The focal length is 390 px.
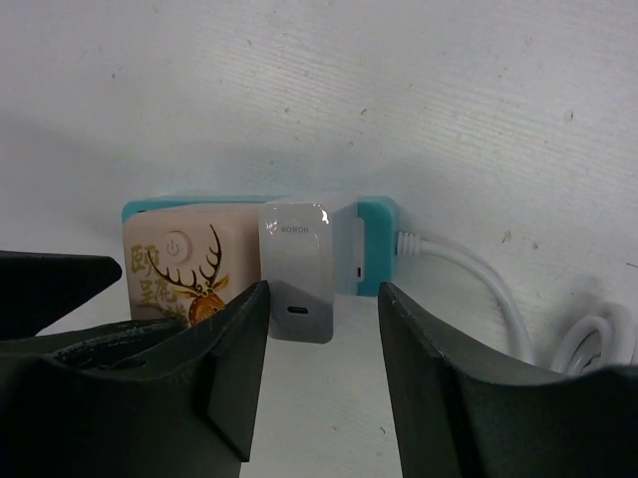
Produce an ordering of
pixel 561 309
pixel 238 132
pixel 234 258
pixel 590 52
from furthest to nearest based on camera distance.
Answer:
pixel 238 132, pixel 561 309, pixel 590 52, pixel 234 258

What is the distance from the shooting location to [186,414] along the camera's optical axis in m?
0.07

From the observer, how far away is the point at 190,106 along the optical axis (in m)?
0.24

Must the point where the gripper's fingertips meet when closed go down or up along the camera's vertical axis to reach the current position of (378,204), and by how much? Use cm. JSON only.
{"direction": "up", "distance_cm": 3.8}

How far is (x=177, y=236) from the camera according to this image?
0.499 ft

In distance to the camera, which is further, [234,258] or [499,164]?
[499,164]

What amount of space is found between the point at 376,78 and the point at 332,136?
38 mm

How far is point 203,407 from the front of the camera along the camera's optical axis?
0.242 ft

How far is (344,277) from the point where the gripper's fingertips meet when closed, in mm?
17

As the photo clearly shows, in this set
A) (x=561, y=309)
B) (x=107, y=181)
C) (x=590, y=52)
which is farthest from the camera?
(x=107, y=181)

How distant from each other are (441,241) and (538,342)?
0.08 m

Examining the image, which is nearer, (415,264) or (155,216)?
(155,216)

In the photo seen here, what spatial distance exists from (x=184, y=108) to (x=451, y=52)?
15.5 cm

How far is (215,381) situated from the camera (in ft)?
0.26

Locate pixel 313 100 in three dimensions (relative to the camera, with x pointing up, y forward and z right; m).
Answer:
(0.081, 0.217, -0.008)

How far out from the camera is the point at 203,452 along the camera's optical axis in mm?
75

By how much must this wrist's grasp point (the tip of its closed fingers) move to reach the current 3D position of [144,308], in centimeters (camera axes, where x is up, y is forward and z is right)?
(-0.8, 1.3, -7.5)

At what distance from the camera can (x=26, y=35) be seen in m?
0.26

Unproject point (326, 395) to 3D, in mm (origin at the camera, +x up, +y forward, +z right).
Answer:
(-97, 252, 0)

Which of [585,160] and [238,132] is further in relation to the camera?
[238,132]

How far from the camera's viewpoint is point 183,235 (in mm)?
152

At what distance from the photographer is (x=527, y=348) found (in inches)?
8.42

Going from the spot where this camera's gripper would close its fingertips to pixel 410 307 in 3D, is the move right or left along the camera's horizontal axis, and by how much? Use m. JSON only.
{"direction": "right", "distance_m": 0.025}

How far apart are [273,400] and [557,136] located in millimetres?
229

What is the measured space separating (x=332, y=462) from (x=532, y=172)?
0.714ft

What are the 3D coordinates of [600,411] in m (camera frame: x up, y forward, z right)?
(-0.014, 0.033, 0.023)

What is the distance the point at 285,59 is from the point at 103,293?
20.6cm
